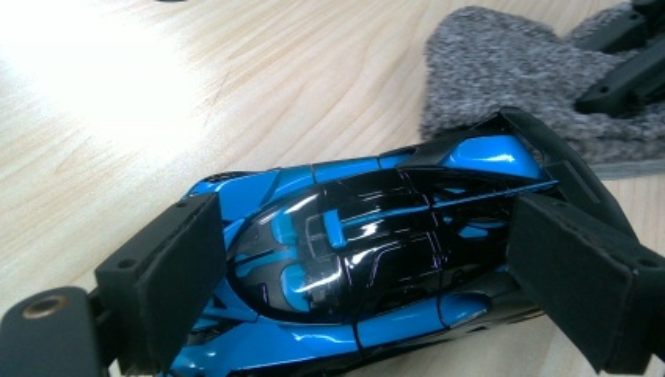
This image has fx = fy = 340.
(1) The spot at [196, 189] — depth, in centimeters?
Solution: Looks like 10.8 cm.
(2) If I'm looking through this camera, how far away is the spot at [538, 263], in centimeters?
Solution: Roughly 7.7 cm from the viewpoint.
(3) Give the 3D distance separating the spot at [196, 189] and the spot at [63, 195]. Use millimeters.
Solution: Straight line: 70 mm.
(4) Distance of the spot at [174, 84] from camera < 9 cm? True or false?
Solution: false
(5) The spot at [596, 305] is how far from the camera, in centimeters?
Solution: It's 6.3 cm away.
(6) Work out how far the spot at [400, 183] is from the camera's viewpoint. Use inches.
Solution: About 4.1 in.
